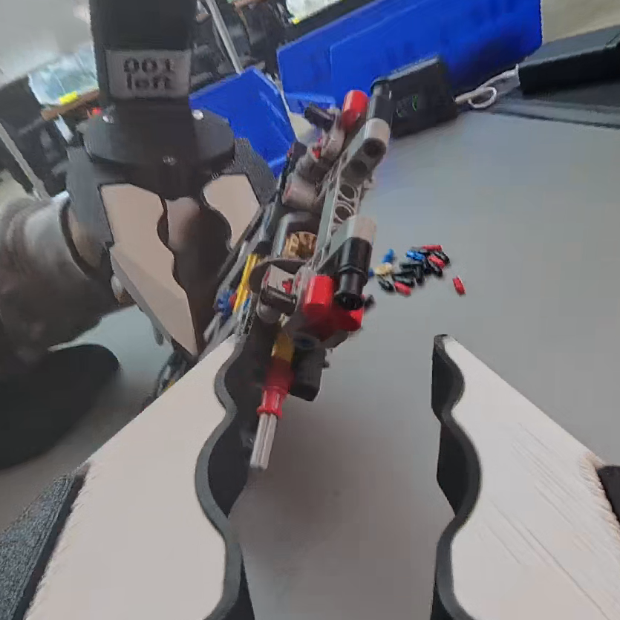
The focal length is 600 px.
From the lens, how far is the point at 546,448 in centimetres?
9.3

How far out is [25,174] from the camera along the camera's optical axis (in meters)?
2.729

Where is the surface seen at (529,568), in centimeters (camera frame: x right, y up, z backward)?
(2.8, -3.4, -7.1)

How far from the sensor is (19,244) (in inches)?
15.85

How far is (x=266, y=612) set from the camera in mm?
222

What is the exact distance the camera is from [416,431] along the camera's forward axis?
0.910ft

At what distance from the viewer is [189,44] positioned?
0.311 meters

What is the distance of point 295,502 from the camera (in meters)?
0.269

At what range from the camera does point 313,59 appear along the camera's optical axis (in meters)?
0.893

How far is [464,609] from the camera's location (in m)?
0.066
